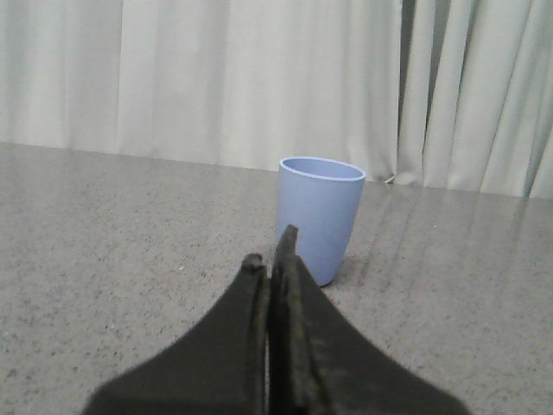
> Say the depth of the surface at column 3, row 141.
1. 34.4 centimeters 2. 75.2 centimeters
2.
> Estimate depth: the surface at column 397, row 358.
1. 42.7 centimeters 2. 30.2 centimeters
2.
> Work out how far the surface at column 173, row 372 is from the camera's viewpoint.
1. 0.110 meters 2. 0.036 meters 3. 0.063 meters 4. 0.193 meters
3.
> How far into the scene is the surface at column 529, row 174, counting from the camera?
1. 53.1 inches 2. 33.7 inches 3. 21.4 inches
2.
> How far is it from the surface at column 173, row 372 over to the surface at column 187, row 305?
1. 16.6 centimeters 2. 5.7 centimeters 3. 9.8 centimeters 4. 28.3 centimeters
4.
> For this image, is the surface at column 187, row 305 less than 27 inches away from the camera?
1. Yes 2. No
1.
